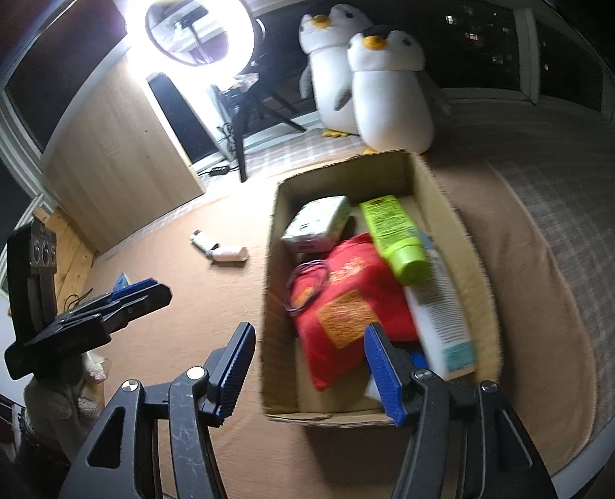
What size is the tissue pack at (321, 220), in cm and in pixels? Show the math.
True span ≈ 8.2 cm
Edge pixels: (298, 254), (340, 195)
Span in the image = √((340 − 298)² + (254 − 195)²) = 72 px
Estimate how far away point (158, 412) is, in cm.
6.1
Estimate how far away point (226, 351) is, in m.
0.09
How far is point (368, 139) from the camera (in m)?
0.32
